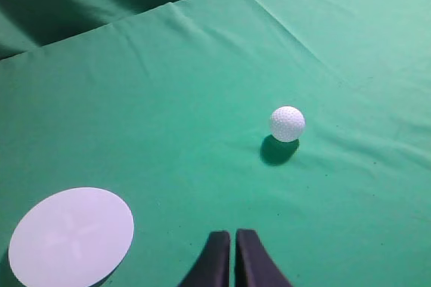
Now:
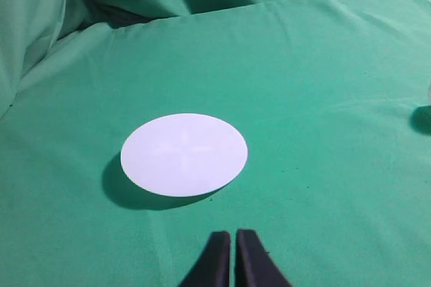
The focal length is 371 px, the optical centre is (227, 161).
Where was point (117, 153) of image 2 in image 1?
[4, 253]
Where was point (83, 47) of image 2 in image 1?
out of view
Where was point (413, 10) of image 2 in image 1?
[250, 19]
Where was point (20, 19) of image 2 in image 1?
out of view
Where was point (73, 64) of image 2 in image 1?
out of view
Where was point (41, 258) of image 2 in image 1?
out of view
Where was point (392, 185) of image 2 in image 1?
[255, 224]
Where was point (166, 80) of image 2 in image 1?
[33, 145]
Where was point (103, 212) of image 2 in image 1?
out of view
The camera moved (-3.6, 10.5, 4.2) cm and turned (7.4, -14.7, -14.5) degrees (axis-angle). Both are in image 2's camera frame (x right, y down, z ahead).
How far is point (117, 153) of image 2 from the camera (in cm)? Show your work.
In image 1: (4, 253)
Lens distortion: small
Corrected for the turn = (4, 253) rotated by (-7.4, 14.7, 14.5) degrees = (94, 248)
Disparity in y = 248 - 153 = 95 px
Pixels from centre = 248 - 161 = 87 px
Depth = (focal length * move down - pixels from centre * move ahead) / disparity = (371 * 10.5 - 87 * 4.2) / 95 = (3895.5 - 365.4) / 95 = 3530.1 / 95 = 37.2 cm
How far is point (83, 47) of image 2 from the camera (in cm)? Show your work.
In image 1: out of view, so can't triangulate
Depth by eye ≈ 59.7 cm
